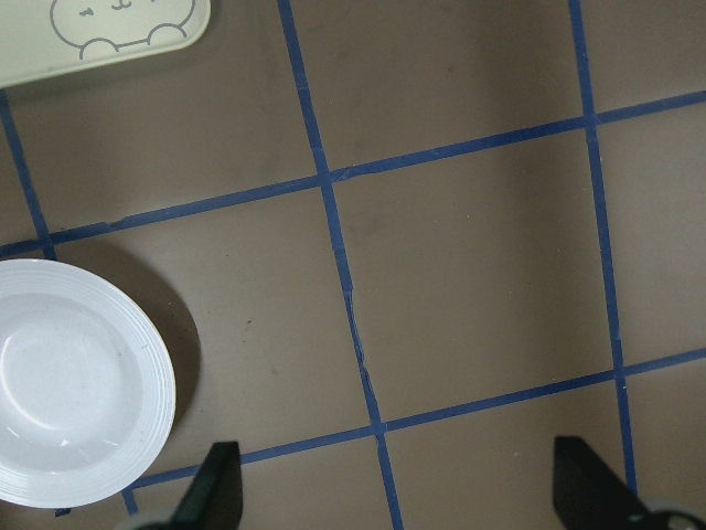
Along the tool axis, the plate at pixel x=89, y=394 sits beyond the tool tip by 29.0 cm.
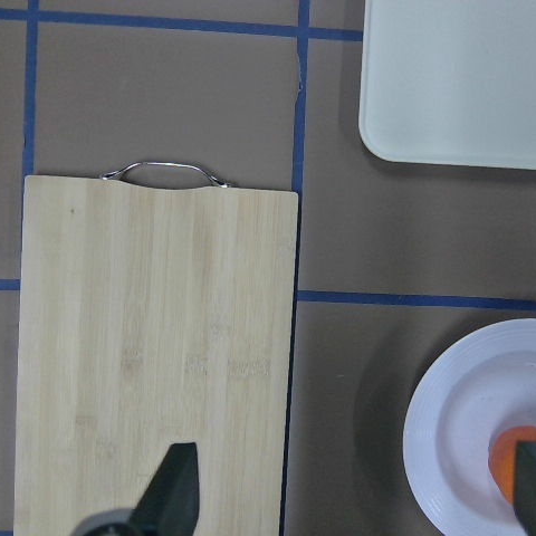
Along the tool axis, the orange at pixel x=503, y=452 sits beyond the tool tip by 29.2 cm.
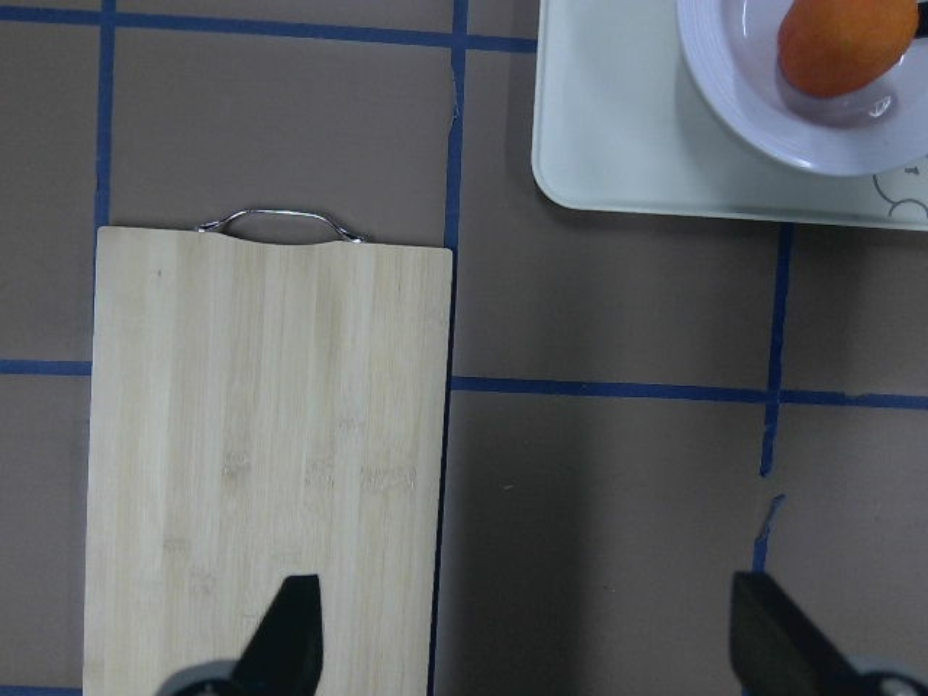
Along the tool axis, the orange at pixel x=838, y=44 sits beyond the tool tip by 26.4 cm.
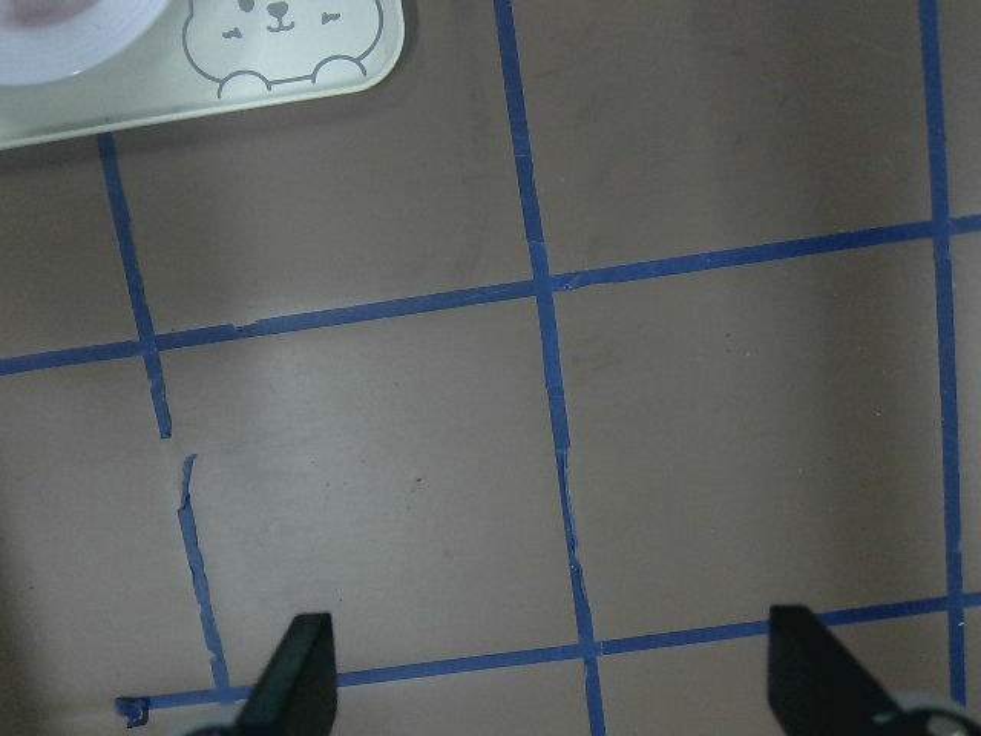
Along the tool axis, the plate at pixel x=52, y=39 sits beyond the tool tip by 25.6 cm.
